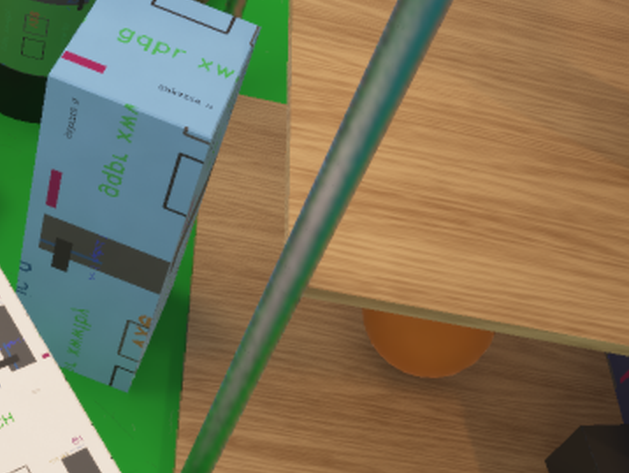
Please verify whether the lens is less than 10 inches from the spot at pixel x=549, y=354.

No

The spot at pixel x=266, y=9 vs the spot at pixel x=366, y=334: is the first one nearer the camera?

No

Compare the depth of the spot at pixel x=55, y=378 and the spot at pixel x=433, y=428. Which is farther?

The spot at pixel x=433, y=428

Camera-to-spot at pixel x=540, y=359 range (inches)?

24.5 inches

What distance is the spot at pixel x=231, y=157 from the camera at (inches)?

25.5 inches

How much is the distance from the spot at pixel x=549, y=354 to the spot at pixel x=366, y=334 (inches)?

4.5 inches

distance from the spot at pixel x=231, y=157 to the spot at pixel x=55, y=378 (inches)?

13.9 inches

